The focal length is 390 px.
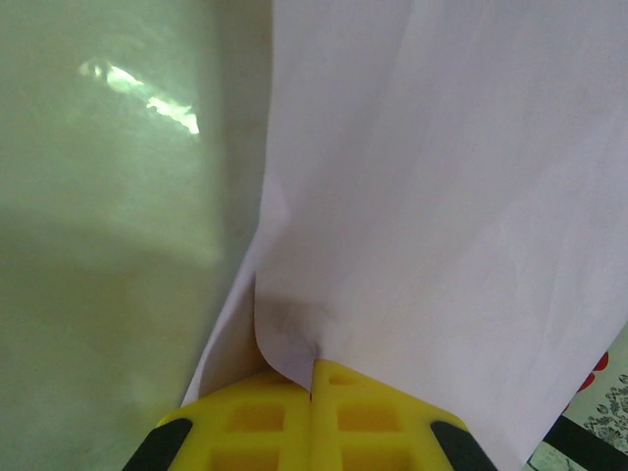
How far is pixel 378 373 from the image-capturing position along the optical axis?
0.112 meters

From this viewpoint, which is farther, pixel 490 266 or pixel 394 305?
pixel 490 266

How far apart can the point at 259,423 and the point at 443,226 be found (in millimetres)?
66

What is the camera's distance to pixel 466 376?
144 mm

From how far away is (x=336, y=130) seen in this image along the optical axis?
6.6 centimetres

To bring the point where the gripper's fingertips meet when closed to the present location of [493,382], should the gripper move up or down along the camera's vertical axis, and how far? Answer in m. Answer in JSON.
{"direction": "down", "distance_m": 0.025}

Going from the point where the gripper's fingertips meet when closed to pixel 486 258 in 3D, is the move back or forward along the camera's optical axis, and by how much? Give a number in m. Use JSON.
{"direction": "forward", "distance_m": 0.032}

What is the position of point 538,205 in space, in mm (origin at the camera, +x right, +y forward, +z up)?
(80, 133, 12)

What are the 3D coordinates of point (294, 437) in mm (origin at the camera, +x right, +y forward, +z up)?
(-2, 60, -31)

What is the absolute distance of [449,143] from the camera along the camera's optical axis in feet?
0.291

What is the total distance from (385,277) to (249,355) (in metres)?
0.039

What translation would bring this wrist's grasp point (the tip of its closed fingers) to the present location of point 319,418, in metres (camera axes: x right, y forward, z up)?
(0.001, -0.029, 0.004)

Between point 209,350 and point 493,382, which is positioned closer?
point 209,350

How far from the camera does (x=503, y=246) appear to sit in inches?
5.12

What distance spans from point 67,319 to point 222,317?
0.024m

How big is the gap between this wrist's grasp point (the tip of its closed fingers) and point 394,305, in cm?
3.0

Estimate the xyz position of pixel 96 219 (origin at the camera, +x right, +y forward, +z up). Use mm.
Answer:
(-25, 46, 2)

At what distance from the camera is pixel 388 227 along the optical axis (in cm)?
8.8

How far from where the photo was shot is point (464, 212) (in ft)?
0.347

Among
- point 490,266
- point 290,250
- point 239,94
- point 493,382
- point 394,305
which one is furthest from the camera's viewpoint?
point 493,382

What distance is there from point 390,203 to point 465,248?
0.044 meters

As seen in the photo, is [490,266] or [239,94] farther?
[490,266]

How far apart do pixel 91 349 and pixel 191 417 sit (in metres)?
0.021

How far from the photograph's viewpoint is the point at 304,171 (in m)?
0.065

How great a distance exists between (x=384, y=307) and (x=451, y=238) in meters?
0.028

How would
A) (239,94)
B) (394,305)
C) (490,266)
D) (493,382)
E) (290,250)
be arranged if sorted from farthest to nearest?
(493,382), (490,266), (394,305), (290,250), (239,94)

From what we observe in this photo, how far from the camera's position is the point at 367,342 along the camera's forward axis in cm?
10.3
